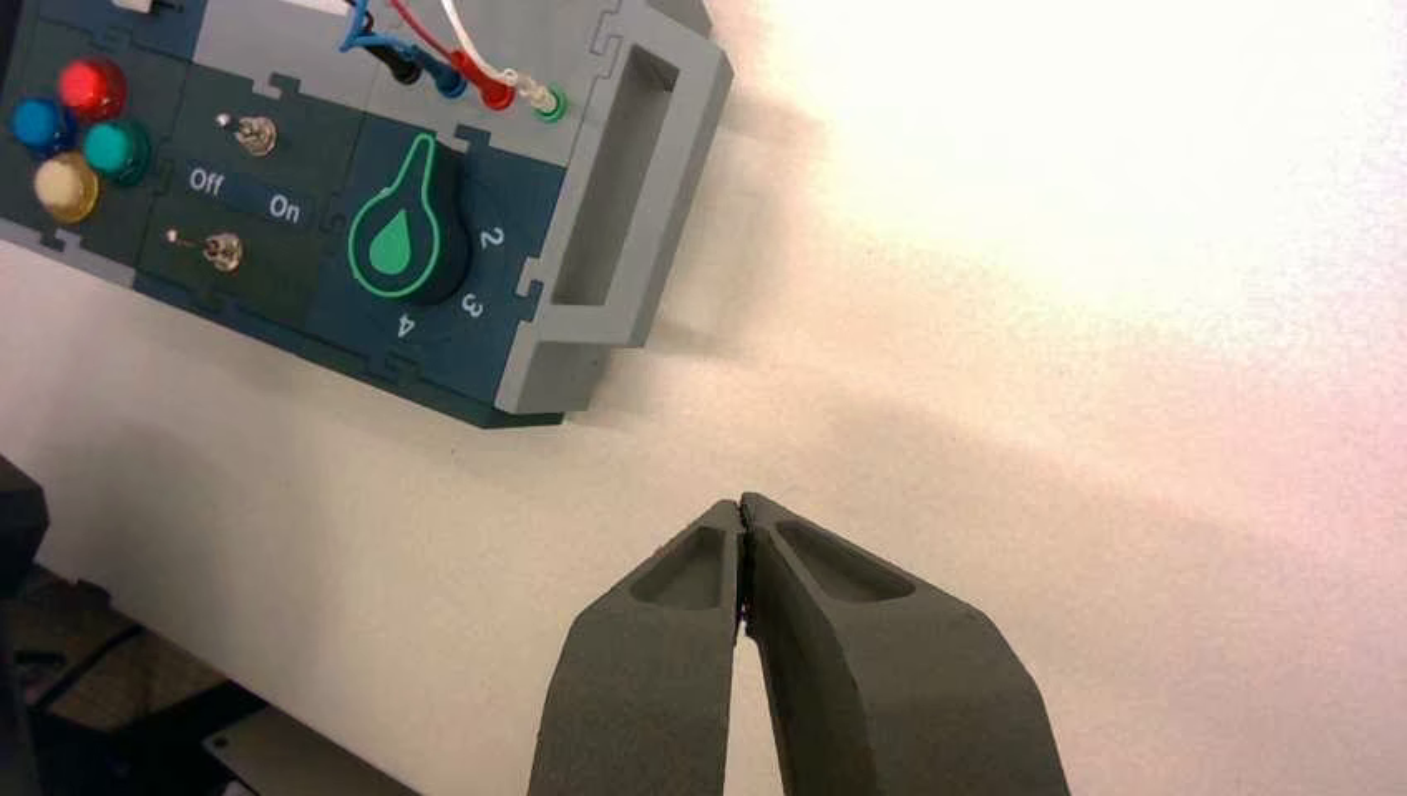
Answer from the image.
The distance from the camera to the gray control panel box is 31.0 cm.
